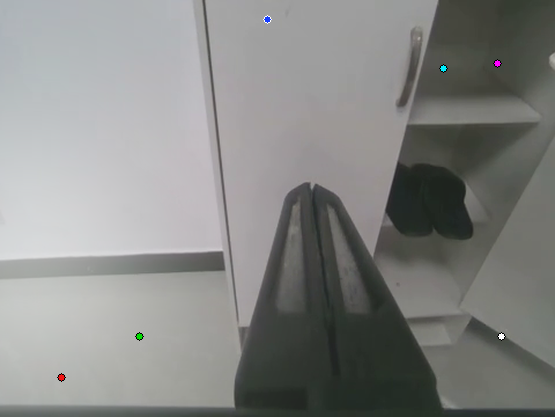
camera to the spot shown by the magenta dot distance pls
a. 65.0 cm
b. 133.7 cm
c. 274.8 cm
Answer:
a.
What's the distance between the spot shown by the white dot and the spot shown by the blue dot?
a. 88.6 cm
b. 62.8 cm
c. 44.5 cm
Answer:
a.
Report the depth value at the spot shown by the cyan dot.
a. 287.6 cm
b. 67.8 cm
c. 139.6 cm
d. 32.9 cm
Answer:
b.
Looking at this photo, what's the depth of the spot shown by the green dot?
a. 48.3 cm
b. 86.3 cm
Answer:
b.
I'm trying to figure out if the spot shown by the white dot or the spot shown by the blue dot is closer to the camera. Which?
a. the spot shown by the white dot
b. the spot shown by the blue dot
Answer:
b.
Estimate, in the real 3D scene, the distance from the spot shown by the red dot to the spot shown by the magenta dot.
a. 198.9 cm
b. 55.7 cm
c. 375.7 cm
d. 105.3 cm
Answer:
d.
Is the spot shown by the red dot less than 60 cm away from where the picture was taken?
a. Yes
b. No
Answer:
b.
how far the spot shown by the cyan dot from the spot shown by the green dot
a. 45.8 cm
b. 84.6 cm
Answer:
b.
